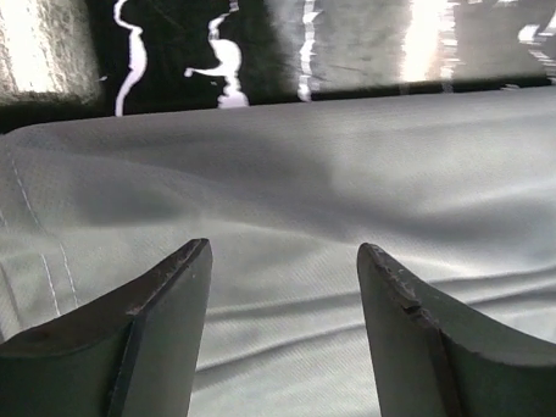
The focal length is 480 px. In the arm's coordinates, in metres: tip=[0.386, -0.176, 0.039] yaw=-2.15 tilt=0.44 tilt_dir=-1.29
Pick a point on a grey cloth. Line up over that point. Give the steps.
Grey cloth: pixel (524, 200)
Where the gripper would land: (272, 230)
Offset right in the picture ≈ 0.104 m
Offset up in the picture ≈ -0.005 m (measured parallel to the ground, though from here the point appears above the landing spot)
Picture right, in the arm's axes = (cos(yaw), sin(yaw)) = (cos(-2.15), sin(-2.15)) = (-0.547, -0.837)
Picture up, in the arm's axes = (-sin(yaw), cos(yaw)) = (0.837, -0.547)
Move = offset right × picture right + offset up × picture up = 0.104 × (-0.547, -0.837) + (-0.005) × (0.837, -0.547) = (-0.061, -0.084) m
New position = tip + move = (0.386, -0.176) + (-0.061, -0.084) = (0.325, -0.260) m
Length of the move = √((-0.061)² + (-0.084)²) = 0.104 m
Already lined up (within 0.02 m)? 0.104 ≥ 0.02, so no
